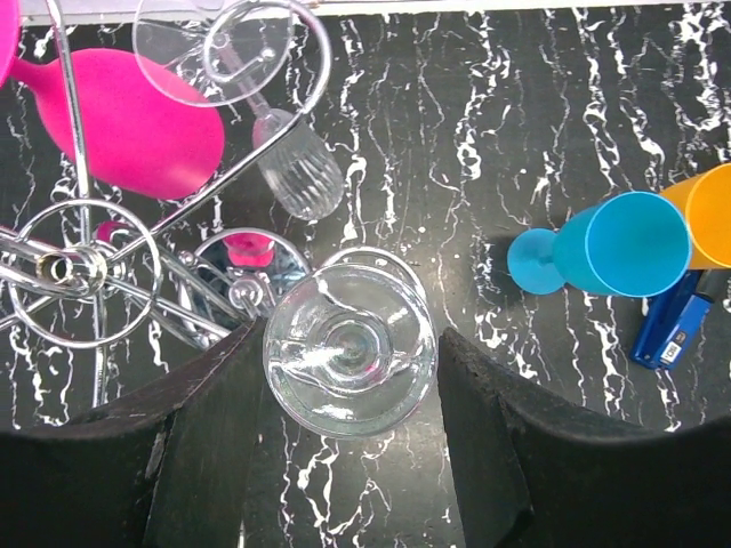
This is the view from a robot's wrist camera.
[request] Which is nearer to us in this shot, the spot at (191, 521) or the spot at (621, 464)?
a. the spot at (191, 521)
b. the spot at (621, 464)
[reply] b
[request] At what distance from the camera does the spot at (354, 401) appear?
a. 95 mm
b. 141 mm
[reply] b
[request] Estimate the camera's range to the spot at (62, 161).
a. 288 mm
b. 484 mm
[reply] b
